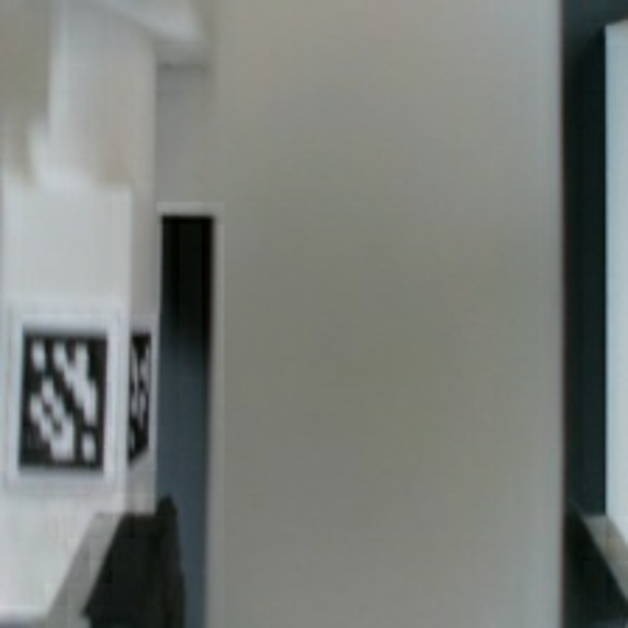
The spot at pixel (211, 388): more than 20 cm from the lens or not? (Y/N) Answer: N.
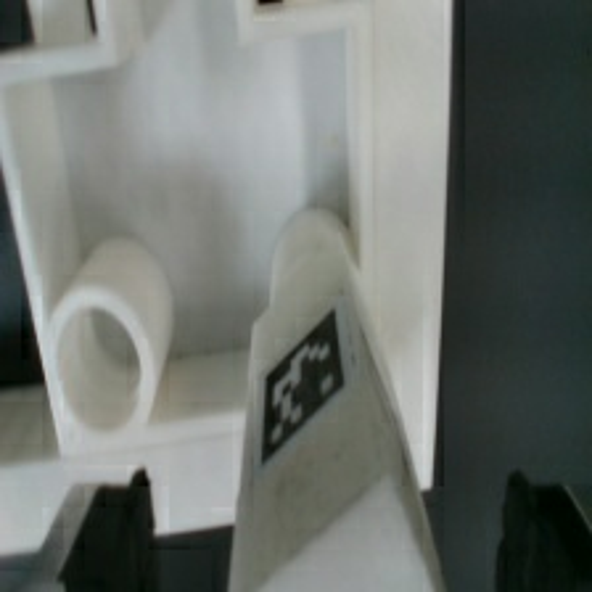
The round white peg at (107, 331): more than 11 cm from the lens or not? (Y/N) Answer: Y.
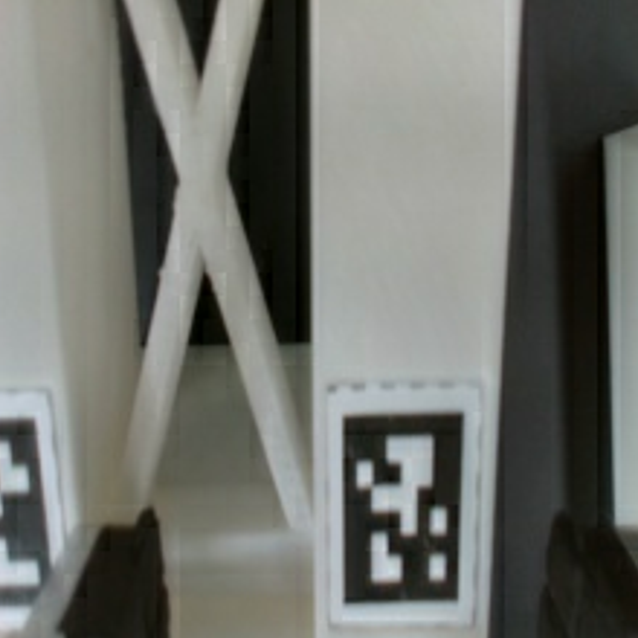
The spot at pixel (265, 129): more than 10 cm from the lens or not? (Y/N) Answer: Y.
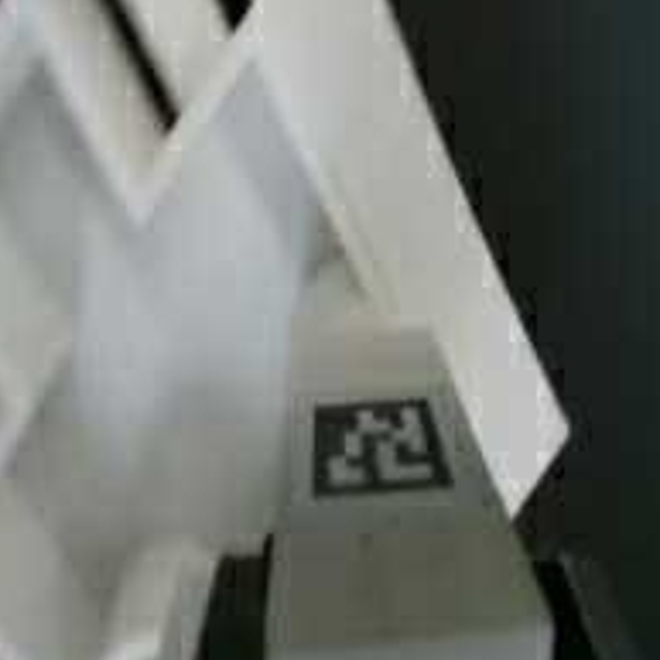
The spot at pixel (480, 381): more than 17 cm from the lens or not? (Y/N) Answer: N.
